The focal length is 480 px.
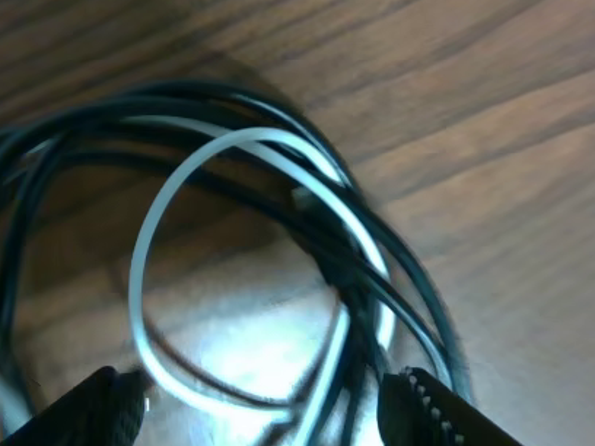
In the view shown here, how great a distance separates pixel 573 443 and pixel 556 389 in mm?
22

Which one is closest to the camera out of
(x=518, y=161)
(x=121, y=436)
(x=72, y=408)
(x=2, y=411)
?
(x=72, y=408)

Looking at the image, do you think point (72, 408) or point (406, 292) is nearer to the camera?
point (72, 408)

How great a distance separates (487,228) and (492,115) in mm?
33

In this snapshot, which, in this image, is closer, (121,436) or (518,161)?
(121,436)

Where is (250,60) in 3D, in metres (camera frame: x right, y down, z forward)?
(-0.013, -0.043, 0.124)

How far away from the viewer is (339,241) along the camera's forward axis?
5.24 inches

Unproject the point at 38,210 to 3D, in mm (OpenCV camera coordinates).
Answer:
(-66, -3, 116)

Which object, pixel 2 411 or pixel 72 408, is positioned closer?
pixel 72 408

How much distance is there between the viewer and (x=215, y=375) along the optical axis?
5.21 inches

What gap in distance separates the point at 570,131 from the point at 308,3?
8.8cm

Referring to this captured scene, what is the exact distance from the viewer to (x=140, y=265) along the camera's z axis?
124 mm

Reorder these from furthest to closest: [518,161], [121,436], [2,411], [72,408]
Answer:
[518,161] → [2,411] → [121,436] → [72,408]

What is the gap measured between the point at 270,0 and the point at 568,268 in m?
0.12

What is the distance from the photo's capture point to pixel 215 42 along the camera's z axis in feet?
0.40

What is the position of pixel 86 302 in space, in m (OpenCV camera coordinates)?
(-0.056, 0.021, 0.122)

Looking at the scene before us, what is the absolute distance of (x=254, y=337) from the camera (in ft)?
0.44

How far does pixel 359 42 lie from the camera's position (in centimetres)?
13.0

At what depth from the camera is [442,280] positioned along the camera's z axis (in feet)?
0.48

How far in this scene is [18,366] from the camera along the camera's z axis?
0.12 m

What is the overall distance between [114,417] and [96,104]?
74 mm

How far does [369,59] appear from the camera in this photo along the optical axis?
13.2cm

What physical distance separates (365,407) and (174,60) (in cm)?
11.2
